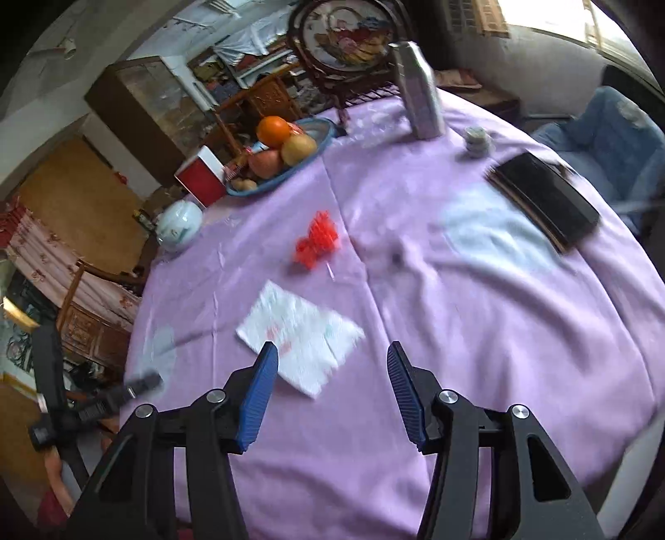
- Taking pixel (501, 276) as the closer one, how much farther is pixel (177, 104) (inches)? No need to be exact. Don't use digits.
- Seventy-four inches
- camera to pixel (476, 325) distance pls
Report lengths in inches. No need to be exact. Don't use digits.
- Eight inches
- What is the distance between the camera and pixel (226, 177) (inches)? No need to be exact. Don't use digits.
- Twenty-two inches
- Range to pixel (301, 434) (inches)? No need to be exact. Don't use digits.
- Nine inches
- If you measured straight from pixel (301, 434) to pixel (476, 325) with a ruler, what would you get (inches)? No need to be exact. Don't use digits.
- Eight inches
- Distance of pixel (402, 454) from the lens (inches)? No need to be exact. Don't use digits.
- Seven inches
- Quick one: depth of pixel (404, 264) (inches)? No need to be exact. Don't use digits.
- Eleven inches
